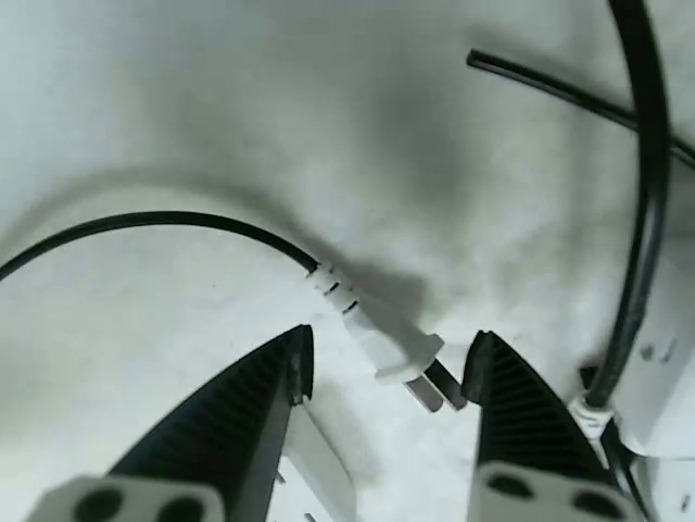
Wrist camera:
nearer item, point (x=336, y=405) vs point (x=43, y=129) - point (x=43, y=129)
direct distance point (x=336, y=405)–point (x=43, y=129) - 12 cm
point (x=583, y=147) range from camera - 12 cm
camera range to point (x=292, y=149) - 13 cm
camera-nearest of point (x=628, y=146) and point (x=58, y=285) - point (x=628, y=146)
